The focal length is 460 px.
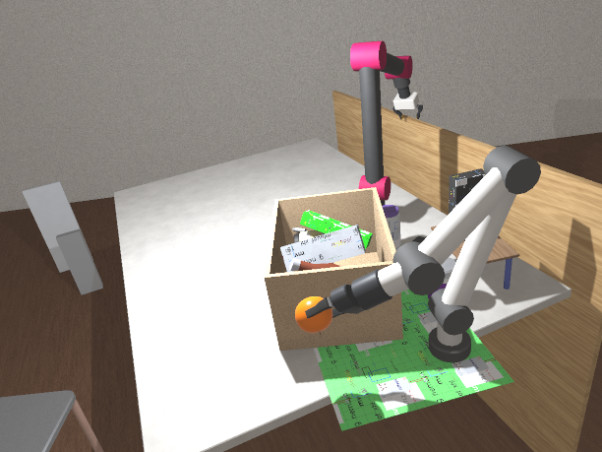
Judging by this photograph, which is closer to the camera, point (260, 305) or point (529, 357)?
point (260, 305)

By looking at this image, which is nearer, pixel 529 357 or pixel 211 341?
pixel 211 341

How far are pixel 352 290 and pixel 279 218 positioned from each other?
513 millimetres

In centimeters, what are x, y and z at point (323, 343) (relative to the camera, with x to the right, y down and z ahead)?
(5.4, 28.3, 112.2)

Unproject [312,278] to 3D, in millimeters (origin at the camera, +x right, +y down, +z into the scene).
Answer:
(25, 116, 1029)

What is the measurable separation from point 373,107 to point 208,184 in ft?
3.34

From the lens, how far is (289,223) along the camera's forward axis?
1405 millimetres

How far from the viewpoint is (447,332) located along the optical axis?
98.7 centimetres

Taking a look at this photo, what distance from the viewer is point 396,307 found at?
1.07 metres

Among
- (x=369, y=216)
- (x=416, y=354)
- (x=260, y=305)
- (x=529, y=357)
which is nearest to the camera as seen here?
(x=416, y=354)

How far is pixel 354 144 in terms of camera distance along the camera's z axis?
94.65 inches

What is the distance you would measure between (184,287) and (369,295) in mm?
753

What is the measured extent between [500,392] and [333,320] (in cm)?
114.0

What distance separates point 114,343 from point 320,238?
200.7cm

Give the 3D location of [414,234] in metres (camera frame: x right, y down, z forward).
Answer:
(0.372, 0.029, 1.519)

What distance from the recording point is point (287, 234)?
1.43 meters

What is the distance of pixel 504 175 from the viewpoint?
0.84 m

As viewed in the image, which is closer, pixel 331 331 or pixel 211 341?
pixel 331 331

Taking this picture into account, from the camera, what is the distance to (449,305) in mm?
980

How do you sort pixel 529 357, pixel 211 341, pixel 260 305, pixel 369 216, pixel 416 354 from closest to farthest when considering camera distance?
pixel 416 354 < pixel 211 341 < pixel 260 305 < pixel 369 216 < pixel 529 357

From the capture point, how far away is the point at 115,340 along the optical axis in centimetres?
267.9

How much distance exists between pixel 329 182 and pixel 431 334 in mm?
1026

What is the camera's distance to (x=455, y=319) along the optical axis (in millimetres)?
975
